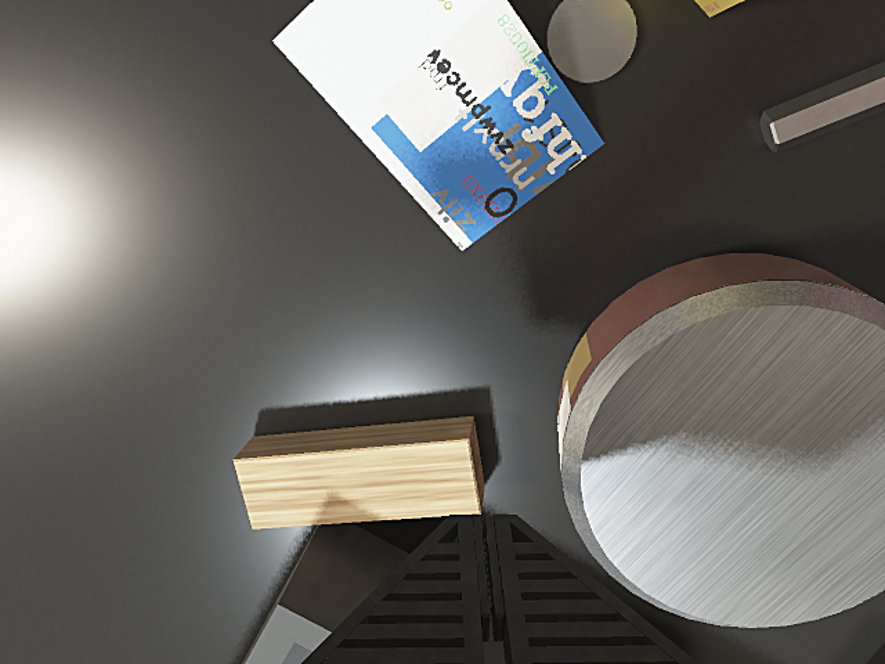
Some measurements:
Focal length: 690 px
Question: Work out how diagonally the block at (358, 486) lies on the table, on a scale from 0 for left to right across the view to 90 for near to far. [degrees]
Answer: 9

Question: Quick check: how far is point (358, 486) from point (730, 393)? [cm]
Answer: 9.6

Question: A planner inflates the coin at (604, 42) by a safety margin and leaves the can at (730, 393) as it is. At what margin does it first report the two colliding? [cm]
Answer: 4.6

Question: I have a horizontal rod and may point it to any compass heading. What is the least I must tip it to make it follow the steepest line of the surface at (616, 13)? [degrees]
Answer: 0

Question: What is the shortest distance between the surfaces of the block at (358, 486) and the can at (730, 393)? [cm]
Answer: 2.3

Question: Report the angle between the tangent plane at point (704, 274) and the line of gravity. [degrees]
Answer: 0

